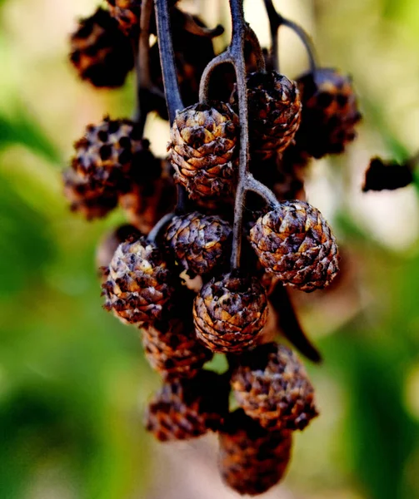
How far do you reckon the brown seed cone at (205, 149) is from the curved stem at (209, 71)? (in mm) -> 12 millimetres
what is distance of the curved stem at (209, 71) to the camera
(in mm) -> 129 millimetres
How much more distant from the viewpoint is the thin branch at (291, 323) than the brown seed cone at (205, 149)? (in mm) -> 33 millimetres
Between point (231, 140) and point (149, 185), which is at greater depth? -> Point (149, 185)
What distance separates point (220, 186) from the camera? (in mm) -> 130 millimetres
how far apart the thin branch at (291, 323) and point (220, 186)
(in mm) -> 40 millimetres
